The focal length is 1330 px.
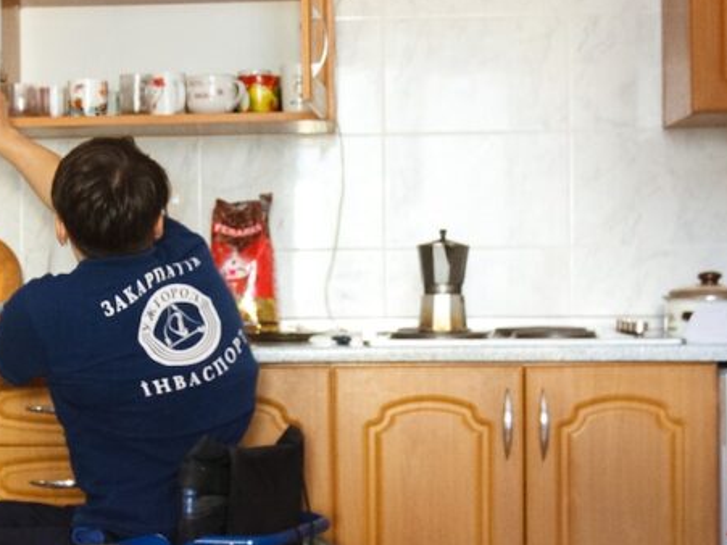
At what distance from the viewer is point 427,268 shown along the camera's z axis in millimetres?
2816

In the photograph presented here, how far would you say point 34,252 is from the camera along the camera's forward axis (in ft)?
9.63

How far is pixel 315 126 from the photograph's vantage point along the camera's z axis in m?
2.84

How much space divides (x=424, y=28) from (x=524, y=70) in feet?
0.77

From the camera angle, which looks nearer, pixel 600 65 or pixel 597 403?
pixel 597 403

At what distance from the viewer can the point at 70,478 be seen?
2.34m

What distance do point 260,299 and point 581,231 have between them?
2.34 feet

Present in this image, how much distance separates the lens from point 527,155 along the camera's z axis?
2.94 metres

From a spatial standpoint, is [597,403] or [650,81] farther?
[650,81]

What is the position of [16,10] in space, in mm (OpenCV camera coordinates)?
(-765, -577, 2937)

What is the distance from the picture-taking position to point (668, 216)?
115 inches

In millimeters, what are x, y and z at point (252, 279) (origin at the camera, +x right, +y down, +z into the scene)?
(-238, 16, 2840)

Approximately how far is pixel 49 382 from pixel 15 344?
0.26 feet

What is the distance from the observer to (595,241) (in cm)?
293

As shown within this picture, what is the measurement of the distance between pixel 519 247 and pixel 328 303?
1.43 feet

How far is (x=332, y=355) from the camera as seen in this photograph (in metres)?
2.34

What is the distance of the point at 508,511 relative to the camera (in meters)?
2.36

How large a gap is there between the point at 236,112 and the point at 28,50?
58cm

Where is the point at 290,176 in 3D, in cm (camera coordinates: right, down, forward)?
(-16, -21, 294)

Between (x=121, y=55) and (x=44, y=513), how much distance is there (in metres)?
1.18
